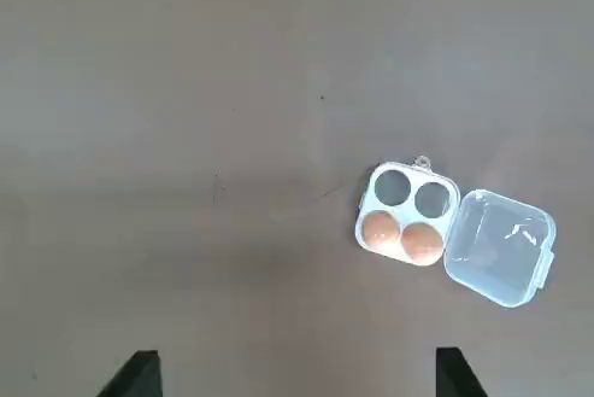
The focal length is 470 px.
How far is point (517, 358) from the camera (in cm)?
55.9
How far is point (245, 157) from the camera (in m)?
0.552
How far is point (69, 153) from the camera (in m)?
0.565
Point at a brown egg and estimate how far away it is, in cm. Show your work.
Pixel: (421, 240)
Opposite edges: (410, 226), (435, 261)
Size in pixels = sqrt((435 - 410)^2 + (261 - 226)^2) = 43 px
Real size ≈ 4.5 cm
Depth = focal length * real size / size in pixels = 470 * 4.5 / 43 = 49.2 cm
